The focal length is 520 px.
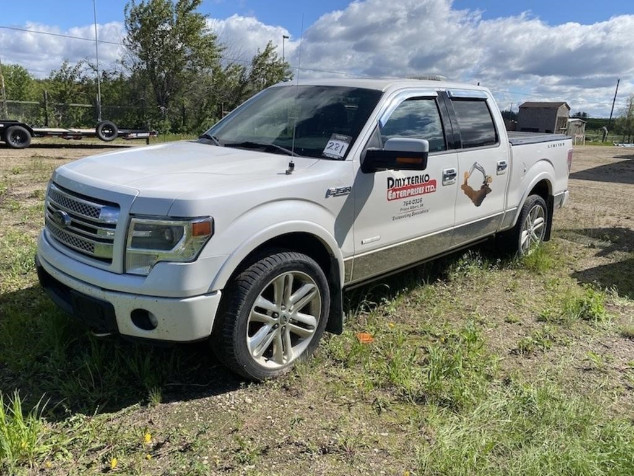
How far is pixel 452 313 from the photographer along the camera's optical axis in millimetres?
4496

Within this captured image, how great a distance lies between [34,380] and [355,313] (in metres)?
2.34

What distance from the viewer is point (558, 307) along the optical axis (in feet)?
15.4

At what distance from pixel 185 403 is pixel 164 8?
2566 cm

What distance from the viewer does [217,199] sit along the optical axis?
2.74 m

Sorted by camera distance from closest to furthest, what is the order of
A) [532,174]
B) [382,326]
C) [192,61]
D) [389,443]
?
[389,443]
[382,326]
[532,174]
[192,61]

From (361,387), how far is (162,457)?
1.26 m

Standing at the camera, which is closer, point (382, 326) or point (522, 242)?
point (382, 326)

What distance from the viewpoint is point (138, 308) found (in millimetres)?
2727

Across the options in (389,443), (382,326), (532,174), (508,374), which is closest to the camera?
(389,443)

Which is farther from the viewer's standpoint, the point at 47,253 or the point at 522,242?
the point at 522,242

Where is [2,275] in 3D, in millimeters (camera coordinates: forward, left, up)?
(4723, 2859, -340)

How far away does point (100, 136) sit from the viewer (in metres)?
17.8

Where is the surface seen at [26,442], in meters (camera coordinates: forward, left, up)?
(2.48, 1.38, -0.98)

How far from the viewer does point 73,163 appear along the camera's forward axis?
11.3 feet

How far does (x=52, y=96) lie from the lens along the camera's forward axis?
24.7 m

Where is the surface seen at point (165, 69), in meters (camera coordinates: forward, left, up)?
(25.59, 7.48, 8.30)

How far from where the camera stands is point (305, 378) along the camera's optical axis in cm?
331

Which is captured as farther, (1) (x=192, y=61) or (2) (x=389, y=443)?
(1) (x=192, y=61)

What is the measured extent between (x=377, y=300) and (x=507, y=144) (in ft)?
6.73

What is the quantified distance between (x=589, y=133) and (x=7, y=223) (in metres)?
67.8

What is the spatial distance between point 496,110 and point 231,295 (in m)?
3.60

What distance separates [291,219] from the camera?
3107 mm
